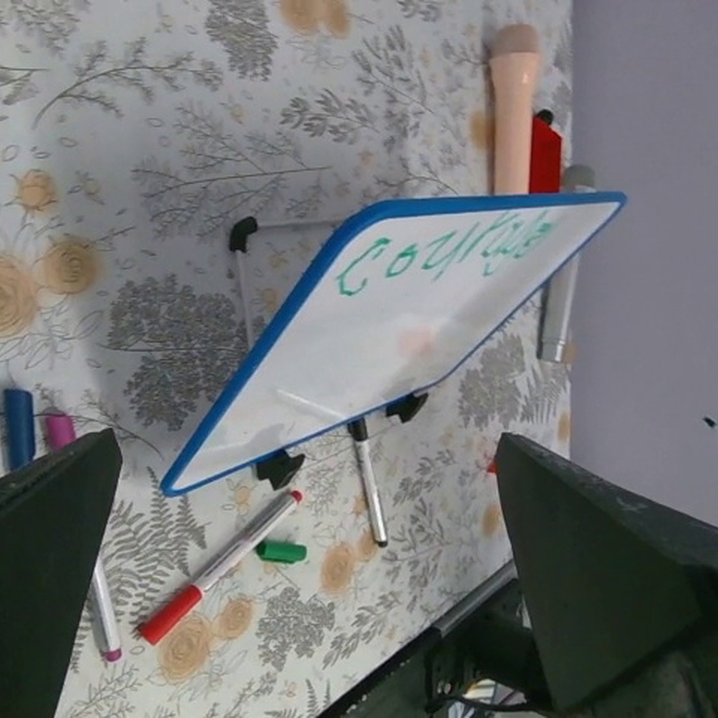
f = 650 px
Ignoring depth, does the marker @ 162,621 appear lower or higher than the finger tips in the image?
The marker @ 162,621 is lower in the image.
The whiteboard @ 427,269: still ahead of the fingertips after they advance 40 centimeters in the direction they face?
nope
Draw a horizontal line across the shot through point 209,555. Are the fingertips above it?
Yep.
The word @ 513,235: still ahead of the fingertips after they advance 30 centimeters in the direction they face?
nope
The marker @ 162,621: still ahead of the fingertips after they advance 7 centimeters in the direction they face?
nope
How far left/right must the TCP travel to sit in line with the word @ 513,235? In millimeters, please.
From here, 109 millimeters to the right.
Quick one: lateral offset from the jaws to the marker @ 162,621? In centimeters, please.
Maybe 8.5 centimeters to the left.
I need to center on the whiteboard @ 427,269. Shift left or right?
Pretty sure it's right.
